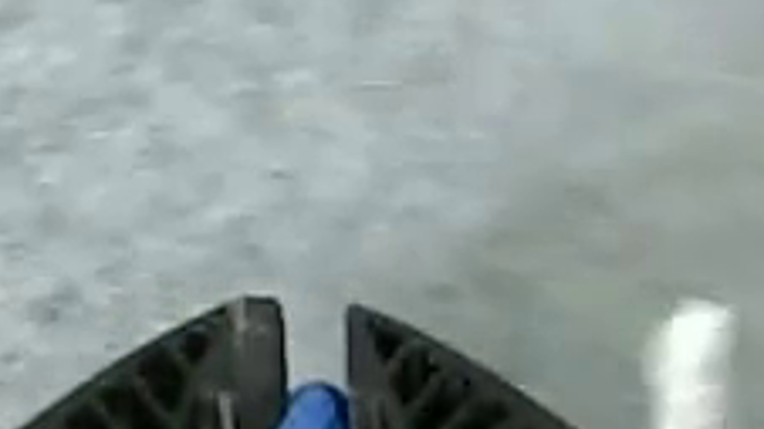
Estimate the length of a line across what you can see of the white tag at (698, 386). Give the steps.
Real size ≈ 1.4 cm
Opposite edges: (644, 380), (728, 390)
Size in pixels = √((728 − 644)² + (390 − 380)²) = 85 px
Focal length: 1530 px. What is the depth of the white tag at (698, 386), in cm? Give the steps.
Depth = focal length × real size / size in pixels = 1530 × 1.4 / 85 = 25.2 cm
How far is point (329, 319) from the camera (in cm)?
22.3
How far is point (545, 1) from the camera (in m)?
0.22
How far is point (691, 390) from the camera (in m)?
0.24
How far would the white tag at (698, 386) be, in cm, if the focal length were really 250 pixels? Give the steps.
Depth = focal length × real size / size in pixels = 250 × 1.4 / 85 = 4.1 cm
